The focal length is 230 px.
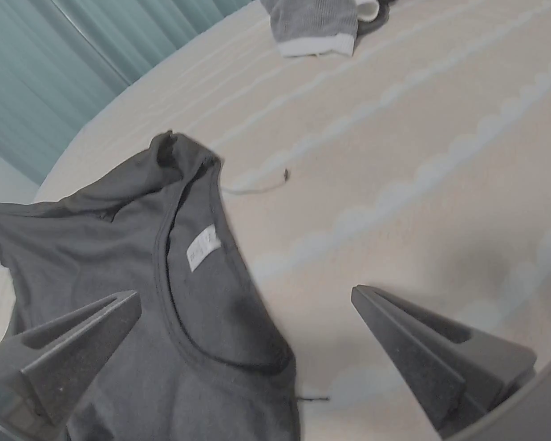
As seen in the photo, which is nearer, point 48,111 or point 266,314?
point 266,314

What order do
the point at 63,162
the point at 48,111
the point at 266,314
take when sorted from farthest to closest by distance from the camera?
the point at 48,111 > the point at 63,162 > the point at 266,314

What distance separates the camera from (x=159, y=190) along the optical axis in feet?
0.72

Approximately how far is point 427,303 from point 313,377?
0.06 metres

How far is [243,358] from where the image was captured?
0.11 meters

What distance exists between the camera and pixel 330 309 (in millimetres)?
115

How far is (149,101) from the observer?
0.48 metres

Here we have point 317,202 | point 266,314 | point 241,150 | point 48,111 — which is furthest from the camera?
point 48,111

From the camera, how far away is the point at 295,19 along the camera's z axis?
23.4cm

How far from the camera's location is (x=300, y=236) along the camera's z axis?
0.14m

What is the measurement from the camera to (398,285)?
10.7 centimetres

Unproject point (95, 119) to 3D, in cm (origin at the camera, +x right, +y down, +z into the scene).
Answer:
(-93.6, -50.0, 90.0)

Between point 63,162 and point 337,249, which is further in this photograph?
point 63,162

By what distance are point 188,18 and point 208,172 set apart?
4.778ft

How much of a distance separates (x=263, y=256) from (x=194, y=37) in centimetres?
156.0

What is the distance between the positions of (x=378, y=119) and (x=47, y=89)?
6.894 feet

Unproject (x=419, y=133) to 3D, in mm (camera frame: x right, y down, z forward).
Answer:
(99, -54, 137)

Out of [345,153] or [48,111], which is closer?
[345,153]

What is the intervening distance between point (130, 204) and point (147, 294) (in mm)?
116

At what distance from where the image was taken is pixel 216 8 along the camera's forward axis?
97.7cm

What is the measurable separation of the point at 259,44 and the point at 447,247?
16.87 inches

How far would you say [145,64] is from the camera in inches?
44.66

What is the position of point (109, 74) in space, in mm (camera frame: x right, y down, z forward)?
(-1110, -957, 1095)
